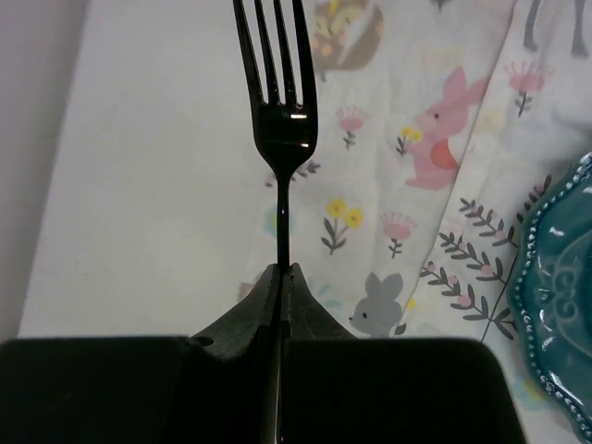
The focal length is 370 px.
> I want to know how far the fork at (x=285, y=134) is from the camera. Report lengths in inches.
5.1 in
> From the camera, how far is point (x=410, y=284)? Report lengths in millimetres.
238 mm
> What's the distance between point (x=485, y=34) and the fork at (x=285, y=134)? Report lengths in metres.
0.166 m
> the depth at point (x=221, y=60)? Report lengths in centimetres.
30.1 cm
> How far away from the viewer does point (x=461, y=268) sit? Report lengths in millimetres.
224 mm
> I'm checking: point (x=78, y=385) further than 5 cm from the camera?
nope
